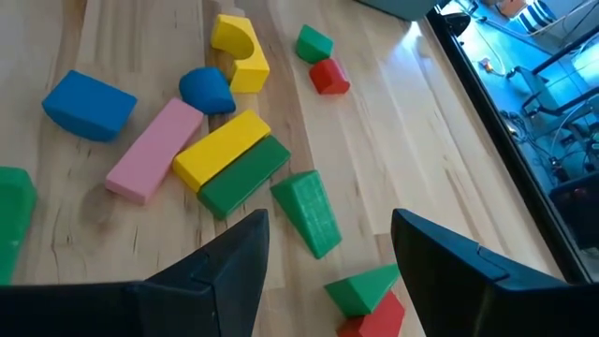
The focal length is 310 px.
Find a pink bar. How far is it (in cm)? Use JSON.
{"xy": [153, 151], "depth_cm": 19.0}
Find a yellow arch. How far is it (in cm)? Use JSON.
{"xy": [239, 51], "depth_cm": 27.0}
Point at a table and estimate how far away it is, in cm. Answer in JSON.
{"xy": [328, 271], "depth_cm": 22.2}
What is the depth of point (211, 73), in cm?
23.2
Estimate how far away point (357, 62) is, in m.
0.375
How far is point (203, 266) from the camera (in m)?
0.065
